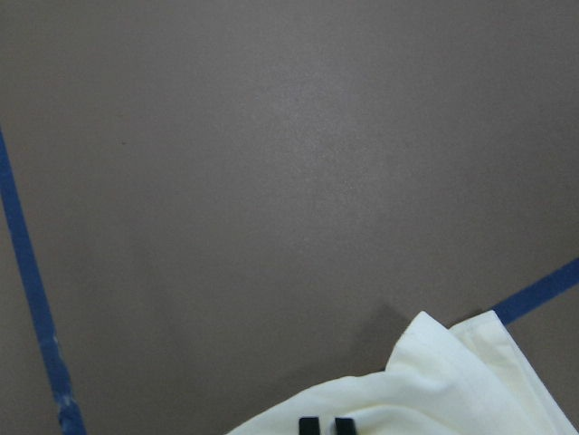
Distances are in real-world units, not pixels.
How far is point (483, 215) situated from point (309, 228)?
90 mm

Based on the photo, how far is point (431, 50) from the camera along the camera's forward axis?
25.9cm

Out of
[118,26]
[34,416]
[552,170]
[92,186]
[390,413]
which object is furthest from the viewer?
[118,26]

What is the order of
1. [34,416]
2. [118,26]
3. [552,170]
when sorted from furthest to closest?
[118,26] > [552,170] > [34,416]

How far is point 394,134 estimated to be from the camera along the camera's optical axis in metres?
0.239

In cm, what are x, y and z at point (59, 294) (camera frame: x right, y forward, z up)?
(-12.3, 22.3, -4.1)

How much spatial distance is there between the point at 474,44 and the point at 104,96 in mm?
236

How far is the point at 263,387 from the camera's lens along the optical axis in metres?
0.194

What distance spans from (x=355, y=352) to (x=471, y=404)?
5.2 centimetres

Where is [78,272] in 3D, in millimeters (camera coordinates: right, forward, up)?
(-115, 227, -30)

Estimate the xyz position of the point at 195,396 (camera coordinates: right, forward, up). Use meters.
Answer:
(-0.044, 0.196, -0.084)

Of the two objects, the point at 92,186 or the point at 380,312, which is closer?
the point at 380,312

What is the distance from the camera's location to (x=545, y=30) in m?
0.256

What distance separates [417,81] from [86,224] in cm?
21.1

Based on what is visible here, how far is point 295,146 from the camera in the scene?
243 millimetres

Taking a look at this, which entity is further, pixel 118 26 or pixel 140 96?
pixel 118 26

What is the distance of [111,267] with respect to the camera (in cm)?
22.6

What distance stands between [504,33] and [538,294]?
0.532 feet

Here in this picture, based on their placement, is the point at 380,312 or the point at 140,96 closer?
the point at 380,312

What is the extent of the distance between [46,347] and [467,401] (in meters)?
0.201

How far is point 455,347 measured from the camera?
0.591 ft

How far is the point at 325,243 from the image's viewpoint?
0.716 feet

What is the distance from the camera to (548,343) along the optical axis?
0.621 ft
